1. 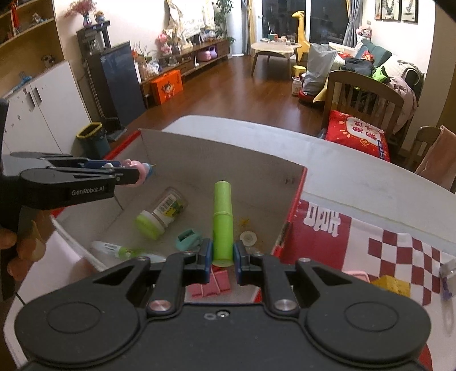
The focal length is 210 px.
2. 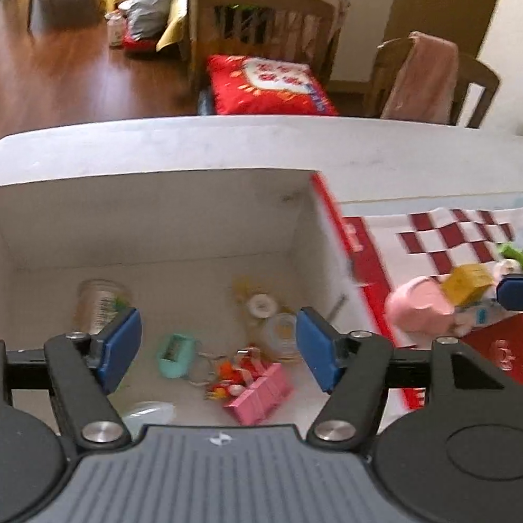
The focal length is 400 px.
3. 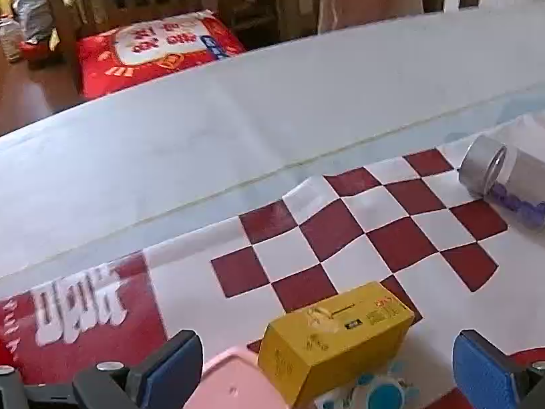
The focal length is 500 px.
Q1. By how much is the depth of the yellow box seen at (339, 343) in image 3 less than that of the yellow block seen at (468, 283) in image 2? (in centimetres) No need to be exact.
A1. 11 cm

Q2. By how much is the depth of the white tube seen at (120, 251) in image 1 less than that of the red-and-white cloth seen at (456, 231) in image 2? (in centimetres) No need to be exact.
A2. 14 cm

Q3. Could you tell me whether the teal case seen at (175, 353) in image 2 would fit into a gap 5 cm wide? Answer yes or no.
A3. Yes

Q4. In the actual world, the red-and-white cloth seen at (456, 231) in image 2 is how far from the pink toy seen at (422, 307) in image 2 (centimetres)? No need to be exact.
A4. 15 cm

